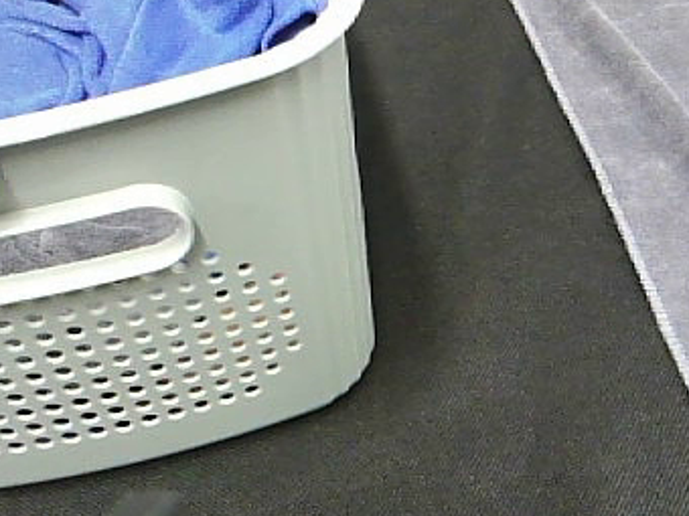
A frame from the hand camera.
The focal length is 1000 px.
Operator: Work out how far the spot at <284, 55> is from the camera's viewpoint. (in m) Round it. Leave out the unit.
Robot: 0.30
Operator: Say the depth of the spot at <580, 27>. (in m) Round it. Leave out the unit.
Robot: 0.60
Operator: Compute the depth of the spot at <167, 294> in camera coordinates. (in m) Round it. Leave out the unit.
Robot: 0.35
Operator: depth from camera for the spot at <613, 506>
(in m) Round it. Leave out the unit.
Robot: 0.39
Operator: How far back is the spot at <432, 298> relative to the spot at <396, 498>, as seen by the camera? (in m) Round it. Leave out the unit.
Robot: 0.07
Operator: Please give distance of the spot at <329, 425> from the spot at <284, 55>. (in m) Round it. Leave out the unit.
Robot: 0.19
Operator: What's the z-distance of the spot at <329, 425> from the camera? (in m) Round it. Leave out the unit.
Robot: 0.43
